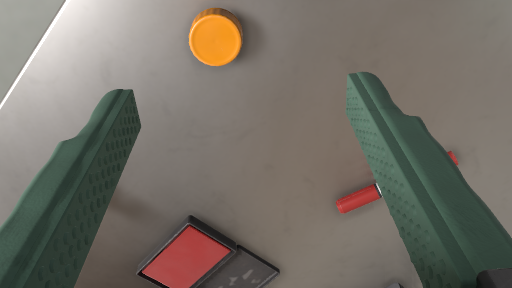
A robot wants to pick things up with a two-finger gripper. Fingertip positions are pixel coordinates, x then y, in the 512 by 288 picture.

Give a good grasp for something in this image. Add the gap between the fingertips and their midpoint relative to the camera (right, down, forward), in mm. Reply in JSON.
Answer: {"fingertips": [[179, 27], [252, 43]], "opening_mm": 67, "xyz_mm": [-35, -98, 388]}

